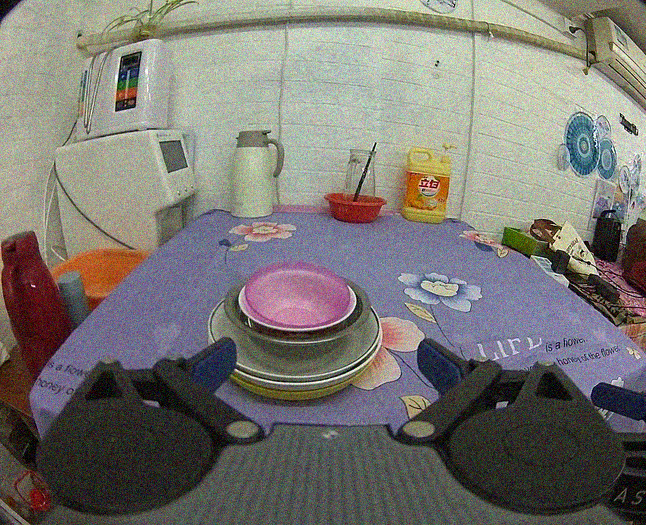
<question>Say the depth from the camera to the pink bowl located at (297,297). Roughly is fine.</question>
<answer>0.32 metres.</answer>
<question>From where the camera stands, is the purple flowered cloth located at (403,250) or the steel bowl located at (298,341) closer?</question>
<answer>The steel bowl.</answer>
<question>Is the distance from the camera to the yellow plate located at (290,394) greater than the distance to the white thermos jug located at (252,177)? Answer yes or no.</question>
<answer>No.</answer>
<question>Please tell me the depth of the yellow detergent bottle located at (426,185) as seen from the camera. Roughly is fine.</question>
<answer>0.88 metres.</answer>
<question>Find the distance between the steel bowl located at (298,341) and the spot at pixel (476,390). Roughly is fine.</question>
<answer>0.18 metres.</answer>
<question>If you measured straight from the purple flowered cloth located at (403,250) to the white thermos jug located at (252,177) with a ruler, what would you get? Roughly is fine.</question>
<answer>0.47 metres.</answer>
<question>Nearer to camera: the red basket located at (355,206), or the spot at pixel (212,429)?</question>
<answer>The spot at pixel (212,429).</answer>
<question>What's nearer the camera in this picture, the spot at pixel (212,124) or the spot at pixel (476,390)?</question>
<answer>The spot at pixel (476,390).</answer>
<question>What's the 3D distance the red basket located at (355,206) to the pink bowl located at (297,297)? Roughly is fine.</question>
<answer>0.54 metres.</answer>
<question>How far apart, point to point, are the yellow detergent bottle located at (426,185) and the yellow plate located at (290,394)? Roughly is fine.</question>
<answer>0.81 metres.</answer>
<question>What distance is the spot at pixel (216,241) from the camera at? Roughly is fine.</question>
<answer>0.62 metres.</answer>
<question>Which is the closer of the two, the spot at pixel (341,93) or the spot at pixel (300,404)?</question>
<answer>The spot at pixel (300,404).</answer>
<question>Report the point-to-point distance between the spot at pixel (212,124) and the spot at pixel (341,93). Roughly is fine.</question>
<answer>0.43 metres.</answer>
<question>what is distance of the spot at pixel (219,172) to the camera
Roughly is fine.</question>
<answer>0.91 metres.</answer>
